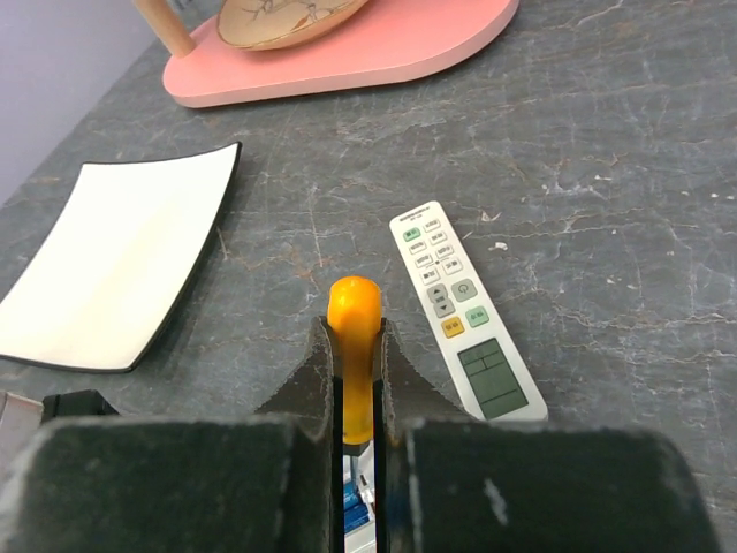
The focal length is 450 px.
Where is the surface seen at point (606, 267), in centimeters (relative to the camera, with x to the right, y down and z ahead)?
(13.3, -0.5, 24.8)

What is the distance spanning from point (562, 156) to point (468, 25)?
14.6 centimetres

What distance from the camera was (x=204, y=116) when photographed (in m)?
0.489

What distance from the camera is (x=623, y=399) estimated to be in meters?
0.211

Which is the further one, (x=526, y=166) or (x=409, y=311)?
(x=526, y=166)

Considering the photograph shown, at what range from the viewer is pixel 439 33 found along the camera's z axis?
369mm

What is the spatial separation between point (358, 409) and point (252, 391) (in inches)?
6.22

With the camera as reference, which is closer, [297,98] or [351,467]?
[351,467]

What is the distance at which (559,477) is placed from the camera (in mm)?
32

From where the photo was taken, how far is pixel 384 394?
9.4cm

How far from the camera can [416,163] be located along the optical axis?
34.1cm

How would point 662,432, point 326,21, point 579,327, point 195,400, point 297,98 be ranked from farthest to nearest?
point 297,98
point 326,21
point 195,400
point 579,327
point 662,432

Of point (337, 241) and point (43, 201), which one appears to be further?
point (43, 201)

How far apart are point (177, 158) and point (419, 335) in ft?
1.007

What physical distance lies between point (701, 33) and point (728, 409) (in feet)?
0.871

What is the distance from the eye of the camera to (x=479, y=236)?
28.7cm

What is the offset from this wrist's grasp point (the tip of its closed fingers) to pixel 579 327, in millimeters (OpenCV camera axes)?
(115, 8, 86)

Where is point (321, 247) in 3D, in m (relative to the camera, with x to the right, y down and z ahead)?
(-0.033, -0.022, 0.329)

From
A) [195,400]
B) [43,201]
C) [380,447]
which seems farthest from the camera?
[43,201]

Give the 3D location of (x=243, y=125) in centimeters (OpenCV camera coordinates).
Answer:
(-12.4, -15.4, 45.4)

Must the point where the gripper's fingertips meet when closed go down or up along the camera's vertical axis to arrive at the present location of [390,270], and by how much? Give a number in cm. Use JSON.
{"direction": "up", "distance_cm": 2.3}

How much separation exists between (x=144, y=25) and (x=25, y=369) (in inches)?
23.03

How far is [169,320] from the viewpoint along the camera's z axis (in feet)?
1.127

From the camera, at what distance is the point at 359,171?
1.173 ft

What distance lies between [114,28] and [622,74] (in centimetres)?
70.6

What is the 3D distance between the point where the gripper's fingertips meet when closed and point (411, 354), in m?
0.118

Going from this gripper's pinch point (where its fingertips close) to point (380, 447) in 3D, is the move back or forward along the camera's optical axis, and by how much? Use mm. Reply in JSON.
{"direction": "back", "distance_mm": 50}
